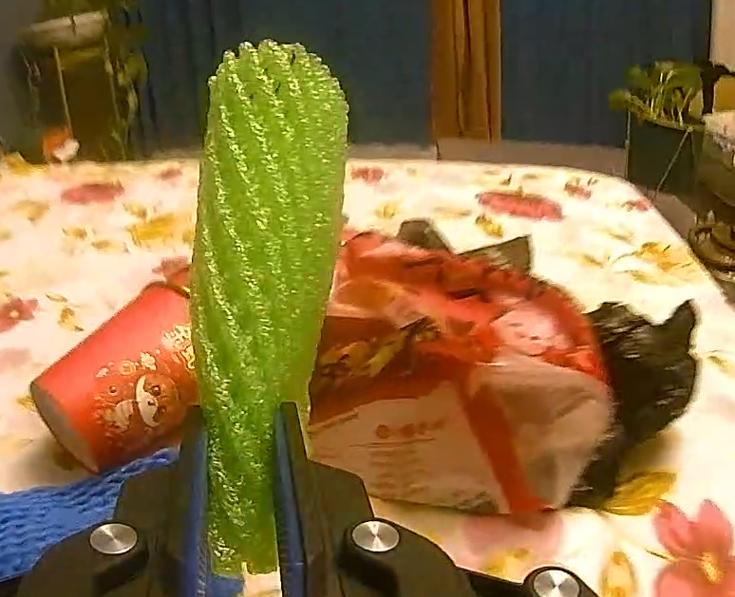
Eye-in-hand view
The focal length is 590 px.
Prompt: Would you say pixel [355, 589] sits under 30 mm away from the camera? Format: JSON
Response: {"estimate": false}

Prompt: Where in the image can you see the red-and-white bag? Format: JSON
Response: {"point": [451, 394]}

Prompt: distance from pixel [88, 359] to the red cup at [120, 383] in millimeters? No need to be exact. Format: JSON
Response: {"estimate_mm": 20}

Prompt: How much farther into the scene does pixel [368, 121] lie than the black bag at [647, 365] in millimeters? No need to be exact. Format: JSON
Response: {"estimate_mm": 2782}

